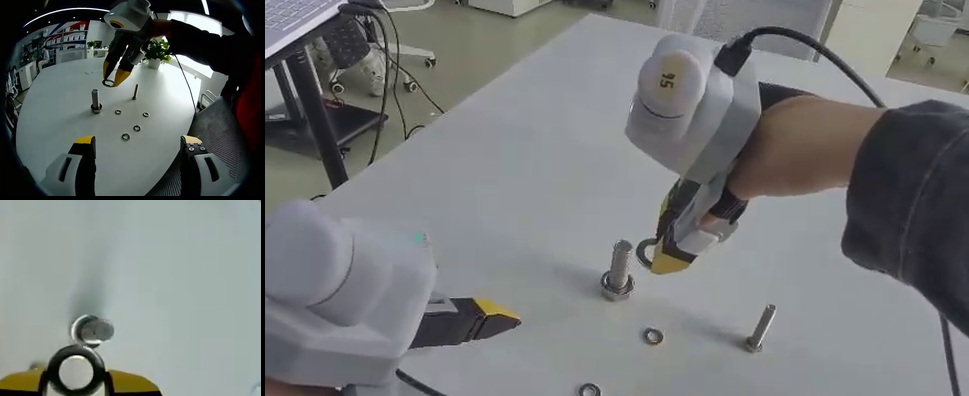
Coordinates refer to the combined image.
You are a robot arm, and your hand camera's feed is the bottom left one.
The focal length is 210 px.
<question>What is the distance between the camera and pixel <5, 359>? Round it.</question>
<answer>0.18 m</answer>
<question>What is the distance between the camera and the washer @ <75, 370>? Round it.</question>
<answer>0.21 m</answer>
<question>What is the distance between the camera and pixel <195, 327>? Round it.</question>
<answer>0.28 m</answer>
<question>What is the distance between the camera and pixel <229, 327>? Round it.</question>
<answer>0.31 m</answer>
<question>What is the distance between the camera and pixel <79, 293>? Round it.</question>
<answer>0.22 m</answer>
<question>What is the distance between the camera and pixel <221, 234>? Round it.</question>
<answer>0.34 m</answer>
